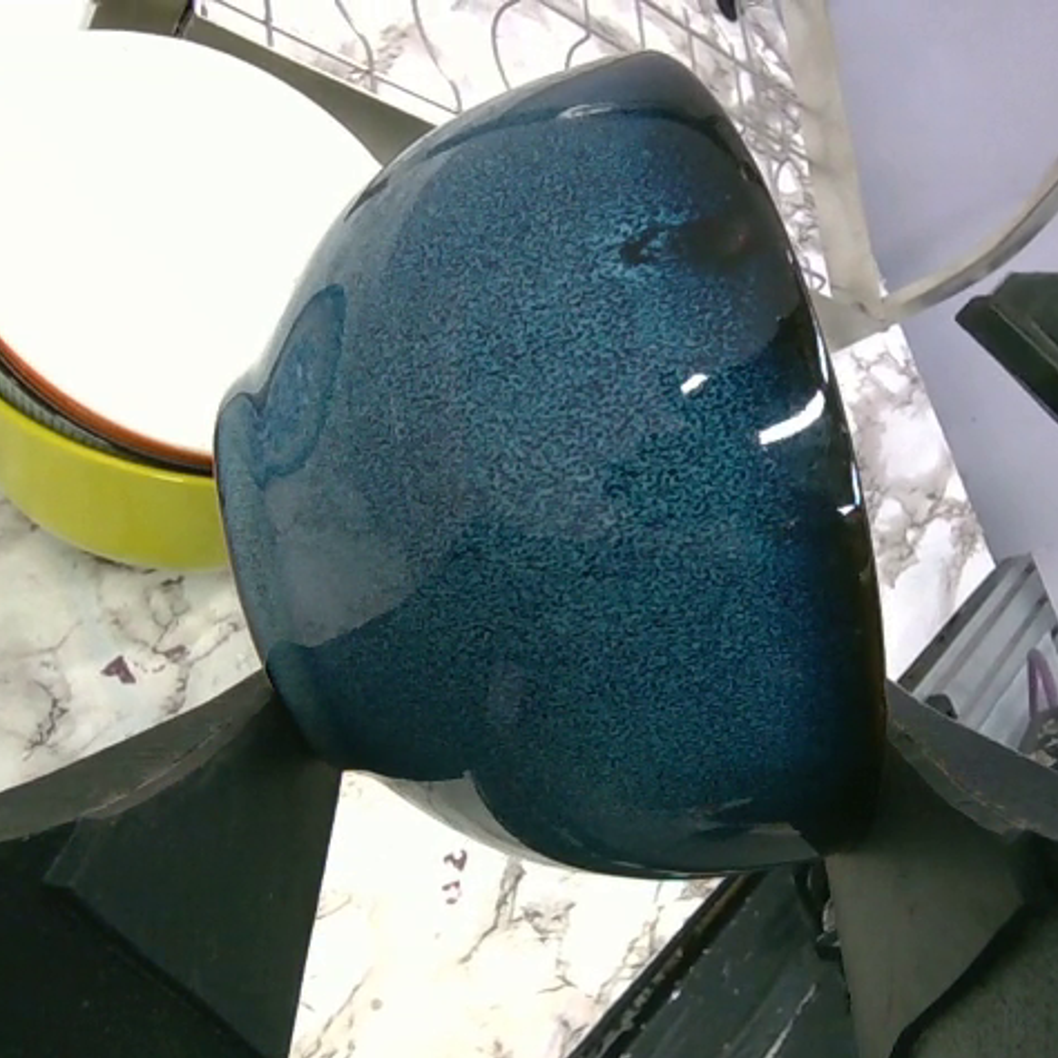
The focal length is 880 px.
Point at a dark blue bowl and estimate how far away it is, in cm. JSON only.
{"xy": [550, 530], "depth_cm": 8.6}
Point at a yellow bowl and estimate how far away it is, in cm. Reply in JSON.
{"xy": [128, 512], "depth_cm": 21.1}
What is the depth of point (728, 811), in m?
0.093
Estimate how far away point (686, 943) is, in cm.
39.5
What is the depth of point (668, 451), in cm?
8.4
